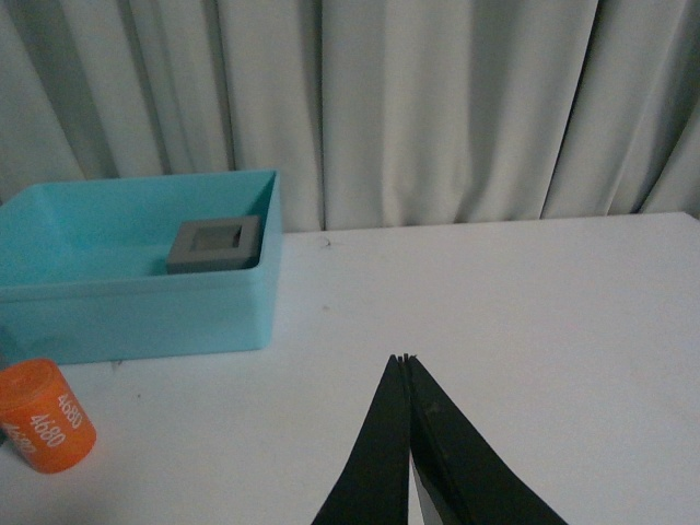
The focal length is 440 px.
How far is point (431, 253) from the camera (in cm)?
57.9
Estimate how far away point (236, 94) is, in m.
0.51
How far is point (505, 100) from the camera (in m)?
0.53
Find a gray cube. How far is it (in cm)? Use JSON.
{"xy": [214, 245], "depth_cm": 45.8}
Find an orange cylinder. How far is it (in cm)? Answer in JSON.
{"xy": [47, 426], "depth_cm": 30.8}
